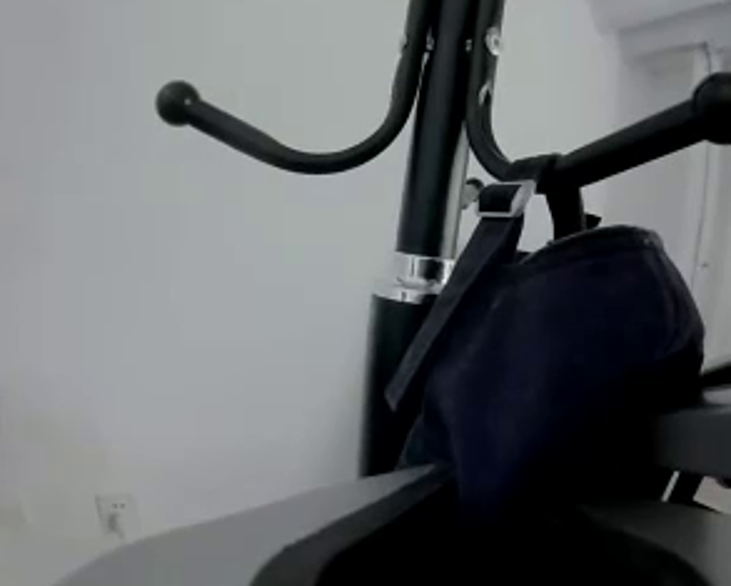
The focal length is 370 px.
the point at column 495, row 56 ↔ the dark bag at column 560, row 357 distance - 148 mm
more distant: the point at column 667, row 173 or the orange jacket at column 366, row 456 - no orange jacket in view
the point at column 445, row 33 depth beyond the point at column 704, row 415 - 72 mm
